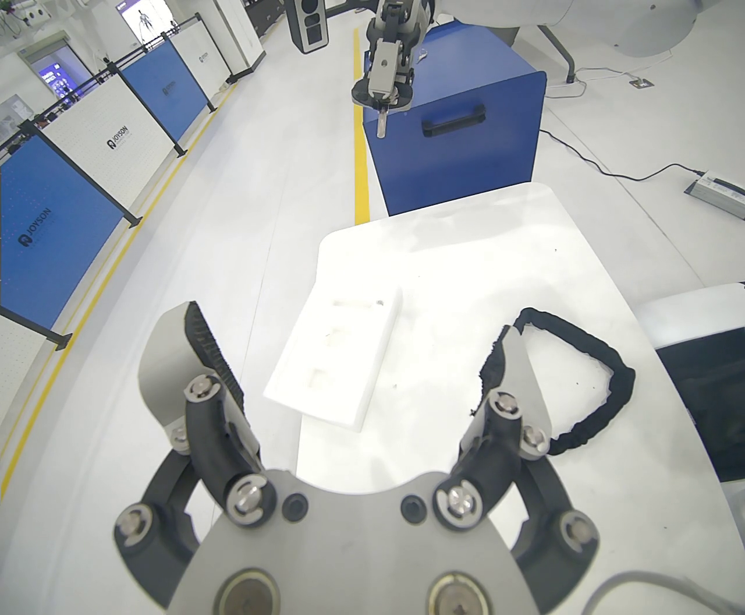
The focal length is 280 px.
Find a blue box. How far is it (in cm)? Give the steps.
Position in the image: (467, 137)
Edges: (365, 132), (545, 88)
Size in pixels = √((545 - 365)² + (132 - 88)²) = 185 px
Real size ≈ 40.8 cm
Distance = focal length × real size / size in pixels = 280 × 40.8 / 185 = 61.8 cm
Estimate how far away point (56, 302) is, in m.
2.120
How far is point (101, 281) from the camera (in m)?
2.464
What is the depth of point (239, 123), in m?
3.578
